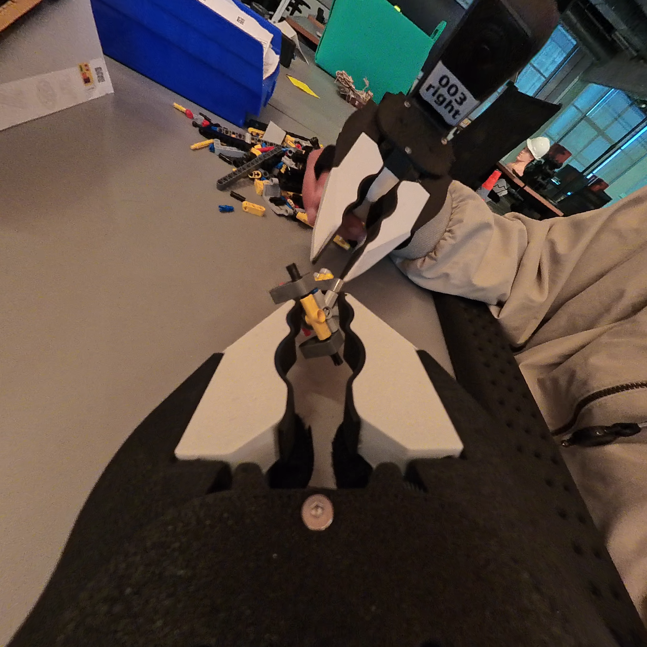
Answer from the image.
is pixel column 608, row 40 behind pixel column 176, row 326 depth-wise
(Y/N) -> Y
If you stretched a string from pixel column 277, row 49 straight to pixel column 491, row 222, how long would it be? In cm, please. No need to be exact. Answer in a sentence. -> The actual distance between pixel column 277, row 49 and pixel column 491, row 222 is close to 48 cm.
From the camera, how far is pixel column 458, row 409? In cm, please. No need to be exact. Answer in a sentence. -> Looking through the camera, pixel column 458, row 409 is about 7 cm away.
